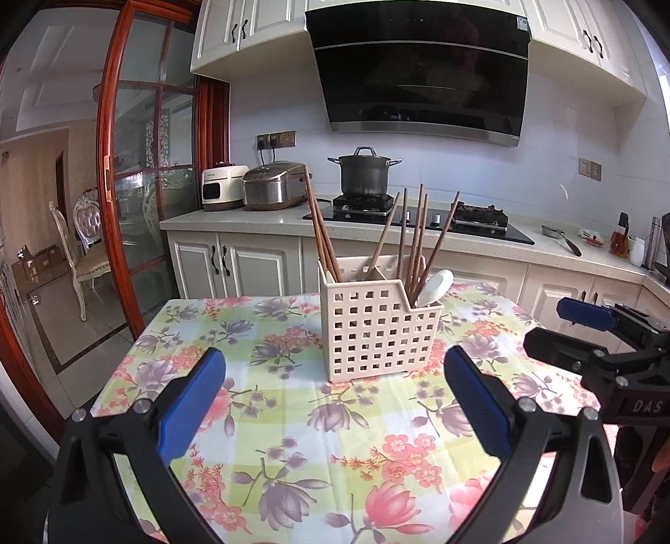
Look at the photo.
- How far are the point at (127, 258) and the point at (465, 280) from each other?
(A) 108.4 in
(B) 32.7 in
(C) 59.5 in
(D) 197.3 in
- C
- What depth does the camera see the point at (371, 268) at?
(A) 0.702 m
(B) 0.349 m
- B
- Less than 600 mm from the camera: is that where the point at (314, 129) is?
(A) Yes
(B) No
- B
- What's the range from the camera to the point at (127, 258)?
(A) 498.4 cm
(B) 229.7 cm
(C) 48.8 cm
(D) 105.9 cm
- D
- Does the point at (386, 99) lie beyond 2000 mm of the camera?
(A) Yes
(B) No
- B
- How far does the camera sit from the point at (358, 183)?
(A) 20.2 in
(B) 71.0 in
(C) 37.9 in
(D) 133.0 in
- C
